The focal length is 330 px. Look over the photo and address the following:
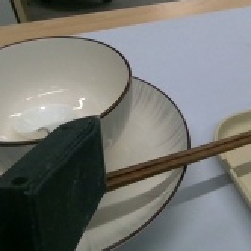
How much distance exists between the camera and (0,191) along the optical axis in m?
0.068

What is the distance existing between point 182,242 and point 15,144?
117 mm

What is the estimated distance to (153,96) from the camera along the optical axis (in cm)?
27.9

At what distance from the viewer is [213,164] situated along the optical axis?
25.4 centimetres

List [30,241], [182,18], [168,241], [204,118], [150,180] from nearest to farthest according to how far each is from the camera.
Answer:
[30,241], [168,241], [150,180], [204,118], [182,18]

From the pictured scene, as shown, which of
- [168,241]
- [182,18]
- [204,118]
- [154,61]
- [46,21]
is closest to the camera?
[168,241]

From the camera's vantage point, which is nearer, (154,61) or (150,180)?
(150,180)

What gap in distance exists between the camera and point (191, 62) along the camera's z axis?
356 millimetres

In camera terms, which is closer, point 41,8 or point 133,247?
point 133,247

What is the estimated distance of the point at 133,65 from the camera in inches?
14.12

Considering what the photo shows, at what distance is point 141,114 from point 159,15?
24.9 centimetres

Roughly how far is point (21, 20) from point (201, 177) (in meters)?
1.274

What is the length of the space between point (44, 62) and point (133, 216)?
136mm

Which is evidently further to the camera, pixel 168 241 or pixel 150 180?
pixel 150 180

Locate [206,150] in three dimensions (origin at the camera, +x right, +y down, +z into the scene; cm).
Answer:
(5.5, 1.7, 21.6)

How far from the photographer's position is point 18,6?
1.322 metres

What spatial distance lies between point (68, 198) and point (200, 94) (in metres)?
0.255

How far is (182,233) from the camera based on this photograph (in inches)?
8.54

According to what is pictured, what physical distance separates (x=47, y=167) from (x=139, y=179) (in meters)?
0.139

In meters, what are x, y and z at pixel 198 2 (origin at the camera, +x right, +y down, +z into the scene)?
(0.117, -0.198, 0.506)

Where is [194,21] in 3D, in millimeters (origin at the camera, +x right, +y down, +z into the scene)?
(92, -139, 425)

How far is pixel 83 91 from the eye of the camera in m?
0.273

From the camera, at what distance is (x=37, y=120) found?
0.872ft
